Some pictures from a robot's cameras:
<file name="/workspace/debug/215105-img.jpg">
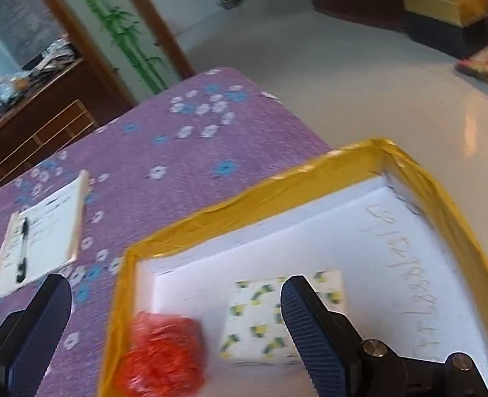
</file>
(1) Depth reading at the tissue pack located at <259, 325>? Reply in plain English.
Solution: Somewhere near 188 mm.
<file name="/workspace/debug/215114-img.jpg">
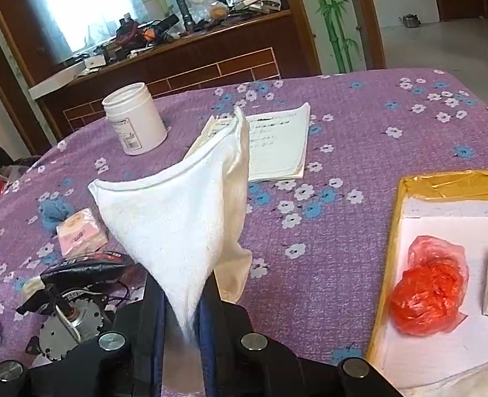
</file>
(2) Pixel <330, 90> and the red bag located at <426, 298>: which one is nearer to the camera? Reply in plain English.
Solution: The red bag located at <426, 298> is closer to the camera.
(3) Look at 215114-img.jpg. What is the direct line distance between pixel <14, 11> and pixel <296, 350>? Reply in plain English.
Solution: I'd say 1761 mm.
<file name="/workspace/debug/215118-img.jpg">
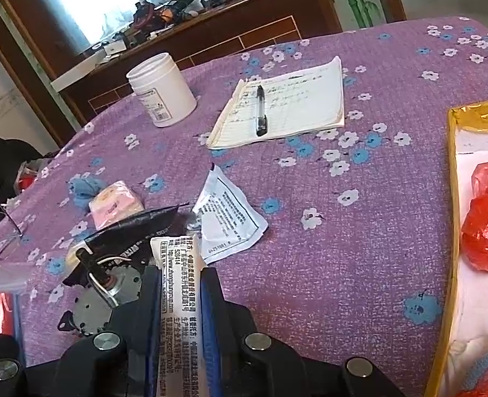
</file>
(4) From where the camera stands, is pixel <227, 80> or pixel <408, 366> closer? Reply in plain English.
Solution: Looks like pixel <408, 366>.
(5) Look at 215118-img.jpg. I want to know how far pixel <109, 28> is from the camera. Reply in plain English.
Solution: 1345 mm, roughly.
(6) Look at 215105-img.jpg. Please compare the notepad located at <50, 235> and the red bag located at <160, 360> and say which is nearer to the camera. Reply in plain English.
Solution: The red bag, it seems.
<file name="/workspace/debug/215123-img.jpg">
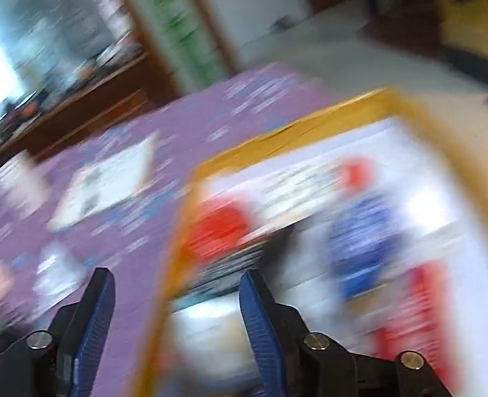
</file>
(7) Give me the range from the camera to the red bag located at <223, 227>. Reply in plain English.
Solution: 275 mm or so.
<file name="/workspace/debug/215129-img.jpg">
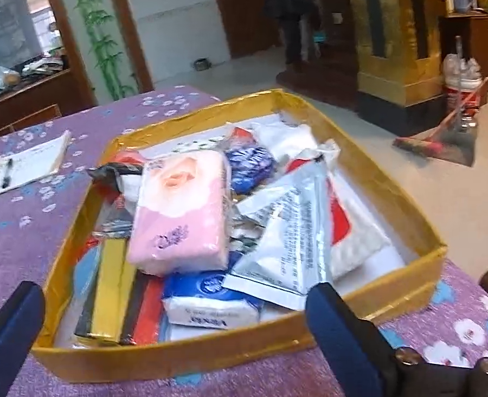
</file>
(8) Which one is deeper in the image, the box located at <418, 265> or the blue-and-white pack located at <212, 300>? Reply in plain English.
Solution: The blue-and-white pack is further away.
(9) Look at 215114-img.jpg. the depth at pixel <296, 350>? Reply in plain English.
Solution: Pixel <296, 350> sits about 215 mm away.
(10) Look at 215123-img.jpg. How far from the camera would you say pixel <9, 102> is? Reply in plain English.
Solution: Looks like 1135 mm.
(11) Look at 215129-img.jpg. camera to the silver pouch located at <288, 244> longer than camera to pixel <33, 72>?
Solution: no
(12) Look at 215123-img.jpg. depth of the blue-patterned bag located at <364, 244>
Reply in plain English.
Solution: About 171 mm from the camera.
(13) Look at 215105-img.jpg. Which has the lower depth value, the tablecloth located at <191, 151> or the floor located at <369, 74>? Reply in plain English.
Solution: Going with the tablecloth.
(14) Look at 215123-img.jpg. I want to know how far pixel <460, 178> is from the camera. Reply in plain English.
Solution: Pixel <460, 178> sits about 204 mm away.
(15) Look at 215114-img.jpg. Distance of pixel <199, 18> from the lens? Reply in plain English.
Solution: The depth is 1160 mm.
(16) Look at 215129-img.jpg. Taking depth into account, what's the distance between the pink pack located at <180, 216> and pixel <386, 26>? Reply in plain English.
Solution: 2048 mm or so.
